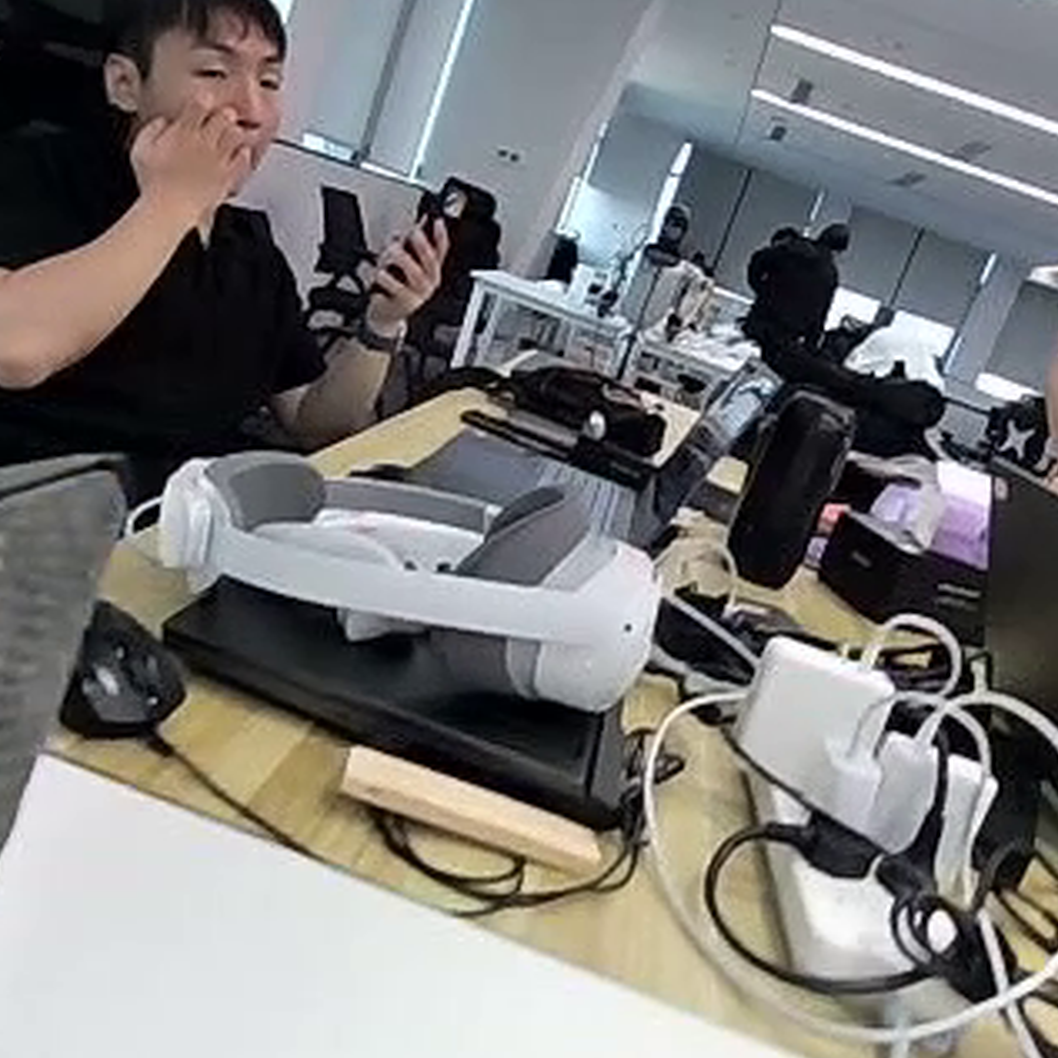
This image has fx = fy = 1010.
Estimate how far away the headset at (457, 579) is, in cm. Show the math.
Real size ≈ 28.6 cm
Edges: (160, 526), (653, 614)
Size in the image = √((653 - 160)² + (614 - 526)²) = 501 px
Distance = focal length · real size / size in the image = 1010 · 28.6 / 501 = 57.7 cm
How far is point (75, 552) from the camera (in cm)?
8.3
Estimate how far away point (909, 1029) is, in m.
0.435
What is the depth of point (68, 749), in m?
0.455
